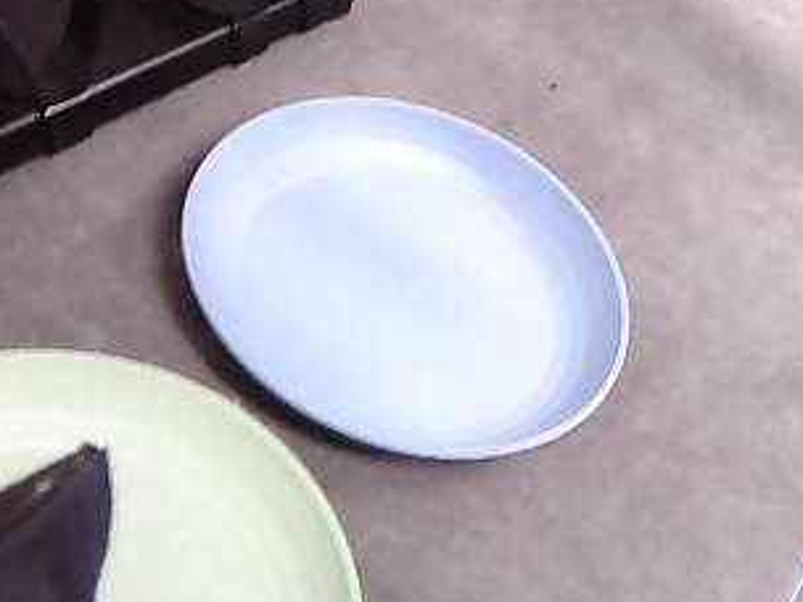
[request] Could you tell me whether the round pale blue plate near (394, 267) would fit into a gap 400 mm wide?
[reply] Yes.
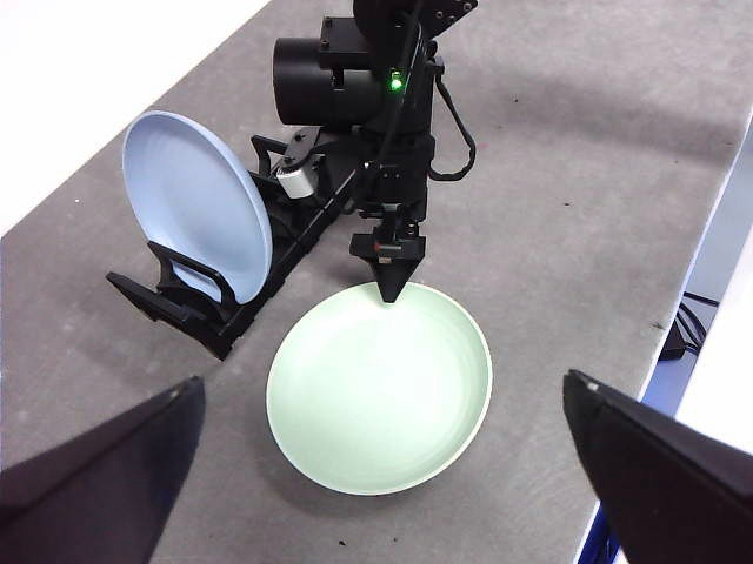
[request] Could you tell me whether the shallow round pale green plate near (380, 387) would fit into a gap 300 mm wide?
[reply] Yes.
